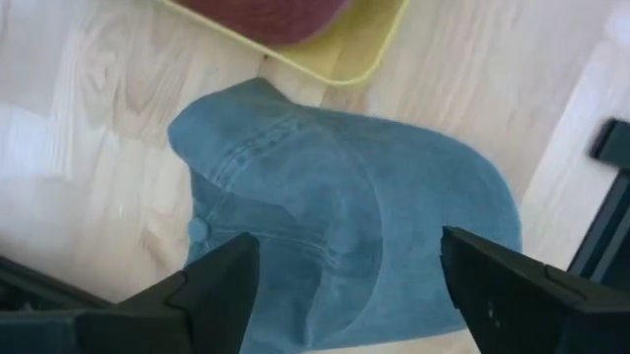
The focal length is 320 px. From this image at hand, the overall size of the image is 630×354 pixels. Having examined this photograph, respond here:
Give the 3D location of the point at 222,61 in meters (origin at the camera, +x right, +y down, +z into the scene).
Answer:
(-0.064, -0.080, 0.224)

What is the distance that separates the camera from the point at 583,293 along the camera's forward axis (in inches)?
2.40

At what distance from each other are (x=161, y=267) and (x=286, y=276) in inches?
5.22

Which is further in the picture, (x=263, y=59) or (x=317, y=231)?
(x=263, y=59)

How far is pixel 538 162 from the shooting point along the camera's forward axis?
0.21 metres

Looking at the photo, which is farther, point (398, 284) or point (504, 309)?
point (398, 284)

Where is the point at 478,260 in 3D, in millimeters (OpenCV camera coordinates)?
(43, 22, 83)

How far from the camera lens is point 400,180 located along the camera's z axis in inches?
7.32

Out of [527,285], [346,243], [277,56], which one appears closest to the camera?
[527,285]

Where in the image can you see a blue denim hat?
(344, 197)

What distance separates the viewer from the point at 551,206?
21.7cm

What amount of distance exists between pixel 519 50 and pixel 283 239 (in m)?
0.19

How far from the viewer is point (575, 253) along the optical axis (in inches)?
8.62

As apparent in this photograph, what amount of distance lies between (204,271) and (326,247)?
0.375 ft

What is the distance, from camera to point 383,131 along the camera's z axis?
19.9 centimetres

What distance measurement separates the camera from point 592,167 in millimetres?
208

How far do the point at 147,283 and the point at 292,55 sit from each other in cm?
21.8

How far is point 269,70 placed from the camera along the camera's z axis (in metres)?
0.22
